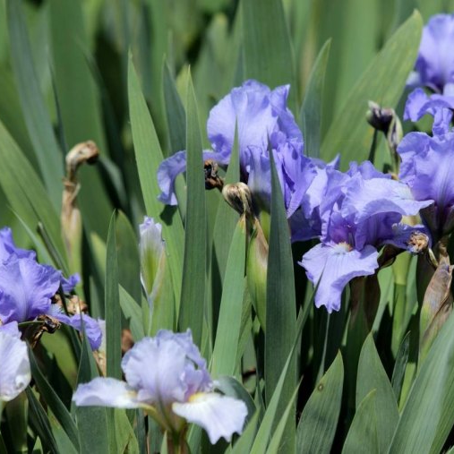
What's the distance to the flower cluster at (426, 168) from the camera position? Give it in cm.
56.3

